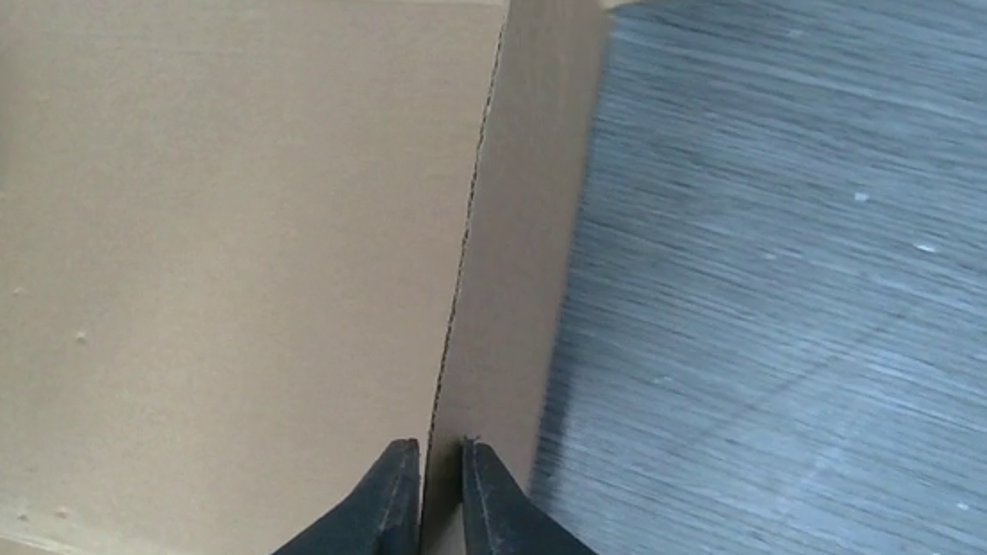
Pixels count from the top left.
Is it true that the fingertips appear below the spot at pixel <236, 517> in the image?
No
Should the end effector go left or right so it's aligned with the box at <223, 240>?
Left
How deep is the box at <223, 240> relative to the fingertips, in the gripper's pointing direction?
~89 mm
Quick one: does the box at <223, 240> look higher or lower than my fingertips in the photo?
Higher
